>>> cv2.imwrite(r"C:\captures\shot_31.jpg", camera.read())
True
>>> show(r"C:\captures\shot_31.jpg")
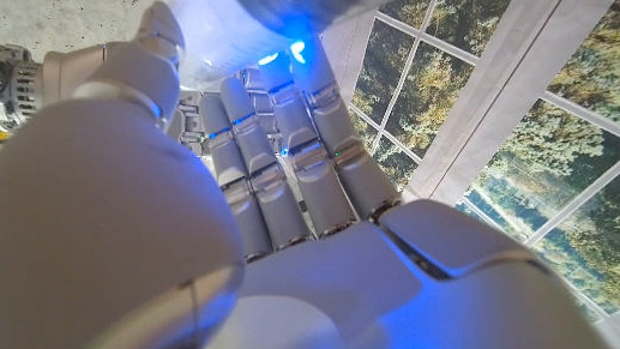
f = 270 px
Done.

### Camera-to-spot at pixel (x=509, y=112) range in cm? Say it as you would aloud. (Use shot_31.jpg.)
forty-four centimetres

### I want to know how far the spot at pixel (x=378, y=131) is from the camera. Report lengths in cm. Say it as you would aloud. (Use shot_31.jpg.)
sixty-five centimetres

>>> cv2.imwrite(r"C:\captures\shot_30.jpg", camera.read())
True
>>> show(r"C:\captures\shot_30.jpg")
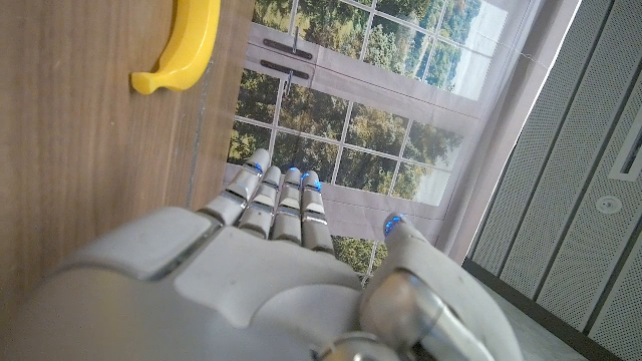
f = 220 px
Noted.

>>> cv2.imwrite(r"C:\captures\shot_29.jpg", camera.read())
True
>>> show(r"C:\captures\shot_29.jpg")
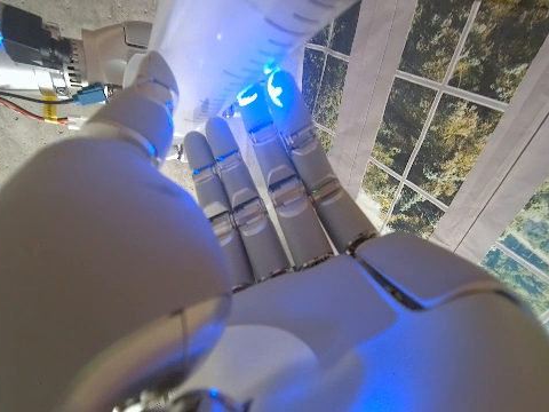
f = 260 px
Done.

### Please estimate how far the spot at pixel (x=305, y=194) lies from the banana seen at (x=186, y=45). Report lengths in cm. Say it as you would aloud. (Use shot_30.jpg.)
eighteen centimetres

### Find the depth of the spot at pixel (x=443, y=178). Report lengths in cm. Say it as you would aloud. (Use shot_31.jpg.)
fifty-five centimetres

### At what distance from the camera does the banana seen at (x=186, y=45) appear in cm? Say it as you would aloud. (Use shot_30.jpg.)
twenty-one centimetres

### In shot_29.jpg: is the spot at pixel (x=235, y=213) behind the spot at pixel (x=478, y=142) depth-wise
no

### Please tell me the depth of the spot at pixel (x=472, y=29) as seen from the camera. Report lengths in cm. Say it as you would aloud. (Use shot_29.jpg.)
forty-five centimetres

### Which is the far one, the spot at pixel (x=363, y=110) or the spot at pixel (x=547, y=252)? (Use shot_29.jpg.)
the spot at pixel (x=363, y=110)

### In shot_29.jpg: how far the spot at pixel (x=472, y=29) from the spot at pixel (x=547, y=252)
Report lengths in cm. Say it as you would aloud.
thirty-six centimetres

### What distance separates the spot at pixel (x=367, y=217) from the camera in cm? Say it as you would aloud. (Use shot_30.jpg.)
seventy-three centimetres

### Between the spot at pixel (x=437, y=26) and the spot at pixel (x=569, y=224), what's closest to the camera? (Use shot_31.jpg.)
the spot at pixel (x=569, y=224)

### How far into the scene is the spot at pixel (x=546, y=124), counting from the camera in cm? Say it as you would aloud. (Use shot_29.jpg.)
forty centimetres

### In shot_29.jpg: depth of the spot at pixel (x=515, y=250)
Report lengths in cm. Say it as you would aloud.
forty-six centimetres

